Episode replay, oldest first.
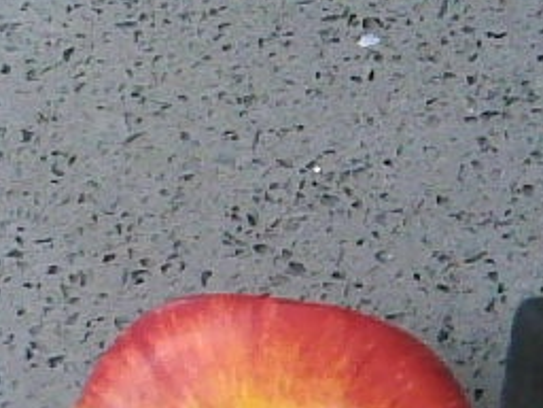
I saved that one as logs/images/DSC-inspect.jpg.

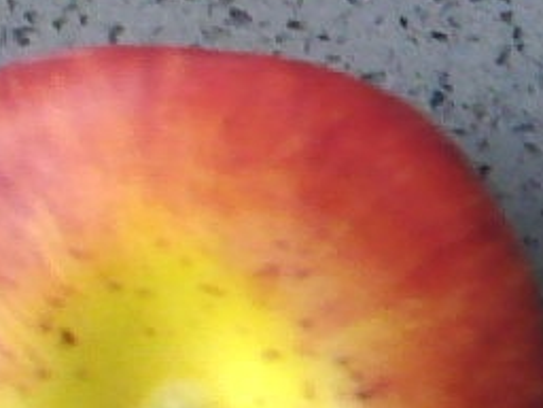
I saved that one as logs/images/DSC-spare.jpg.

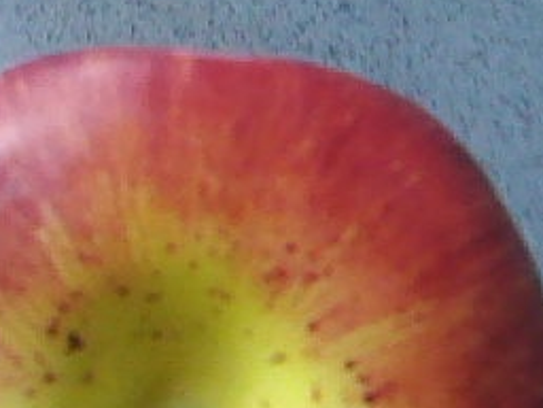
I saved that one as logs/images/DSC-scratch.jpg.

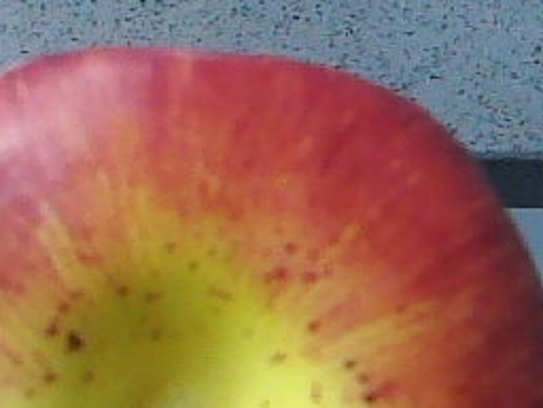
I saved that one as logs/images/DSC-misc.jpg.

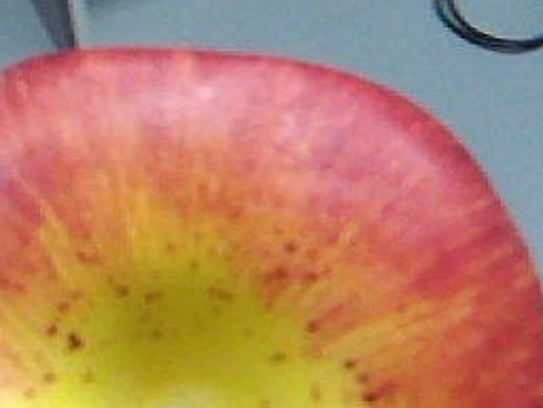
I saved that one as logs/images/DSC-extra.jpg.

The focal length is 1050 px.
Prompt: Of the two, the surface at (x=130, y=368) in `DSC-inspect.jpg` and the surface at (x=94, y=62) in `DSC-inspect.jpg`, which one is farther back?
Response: surface at (x=94, y=62) in `DSC-inspect.jpg`

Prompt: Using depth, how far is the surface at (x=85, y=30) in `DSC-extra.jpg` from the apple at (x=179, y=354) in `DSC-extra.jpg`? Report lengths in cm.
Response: 126.4

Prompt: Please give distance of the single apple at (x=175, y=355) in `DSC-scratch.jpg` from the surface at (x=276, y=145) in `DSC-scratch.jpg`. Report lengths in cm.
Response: 1.9

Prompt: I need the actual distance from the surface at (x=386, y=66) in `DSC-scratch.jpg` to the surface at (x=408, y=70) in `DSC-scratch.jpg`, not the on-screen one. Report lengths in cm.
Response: 1.0

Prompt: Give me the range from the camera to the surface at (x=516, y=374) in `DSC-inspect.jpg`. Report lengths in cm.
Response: 11.7

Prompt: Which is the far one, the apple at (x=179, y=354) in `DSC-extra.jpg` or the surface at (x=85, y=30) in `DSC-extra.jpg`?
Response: surface at (x=85, y=30) in `DSC-extra.jpg`

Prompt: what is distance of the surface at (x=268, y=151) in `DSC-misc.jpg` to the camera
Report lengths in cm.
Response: 8.7

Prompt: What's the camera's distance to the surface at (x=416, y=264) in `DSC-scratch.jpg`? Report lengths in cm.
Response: 8.5

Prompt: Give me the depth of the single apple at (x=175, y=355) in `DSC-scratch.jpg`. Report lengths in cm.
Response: 8.4

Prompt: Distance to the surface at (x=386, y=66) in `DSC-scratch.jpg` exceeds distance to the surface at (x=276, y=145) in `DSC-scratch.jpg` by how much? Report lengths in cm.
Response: 41.0

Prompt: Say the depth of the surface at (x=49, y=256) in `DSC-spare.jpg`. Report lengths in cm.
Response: 8.2

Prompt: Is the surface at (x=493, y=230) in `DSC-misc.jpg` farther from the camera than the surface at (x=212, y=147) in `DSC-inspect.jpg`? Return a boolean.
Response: False

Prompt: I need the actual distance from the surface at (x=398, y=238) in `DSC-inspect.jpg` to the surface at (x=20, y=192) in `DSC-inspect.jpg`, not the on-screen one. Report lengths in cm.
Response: 8.0

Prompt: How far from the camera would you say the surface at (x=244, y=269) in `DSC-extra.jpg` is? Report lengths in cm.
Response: 8.7

